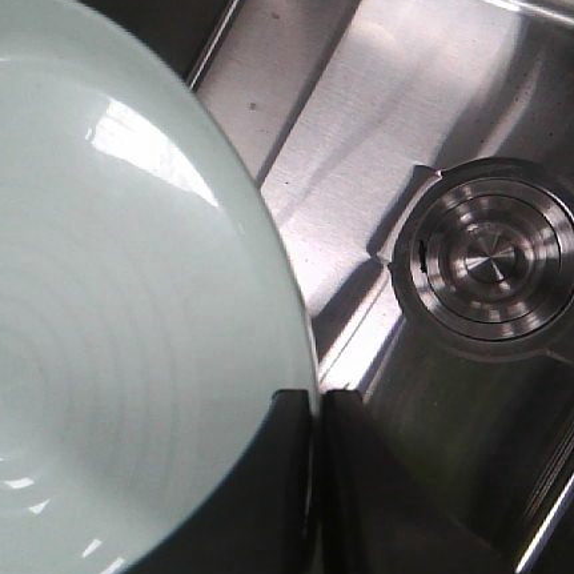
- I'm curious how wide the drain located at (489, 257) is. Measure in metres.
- Maybe 0.117 metres.
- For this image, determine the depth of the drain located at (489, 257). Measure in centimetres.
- 42.1 centimetres or so.
